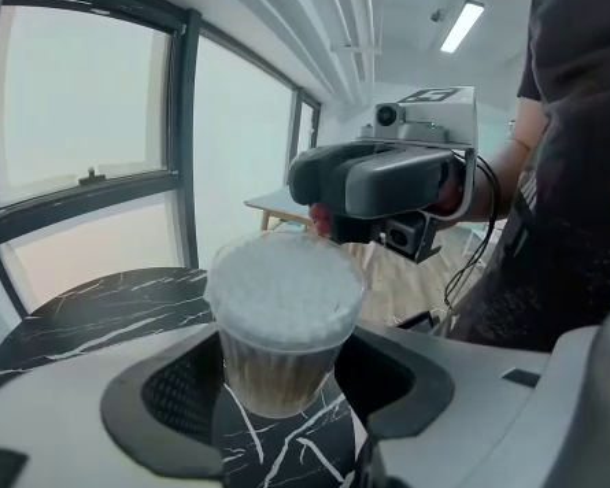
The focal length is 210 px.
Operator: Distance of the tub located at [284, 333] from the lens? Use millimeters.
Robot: Approx. 59 mm.
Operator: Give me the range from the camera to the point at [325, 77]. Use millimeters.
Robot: Approx. 1898 mm.
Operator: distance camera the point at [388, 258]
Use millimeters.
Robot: Approx. 2355 mm.
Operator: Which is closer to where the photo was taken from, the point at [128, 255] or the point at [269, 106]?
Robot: The point at [128, 255].
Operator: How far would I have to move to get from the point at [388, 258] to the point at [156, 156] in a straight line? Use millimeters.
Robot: Approx. 2365 mm.
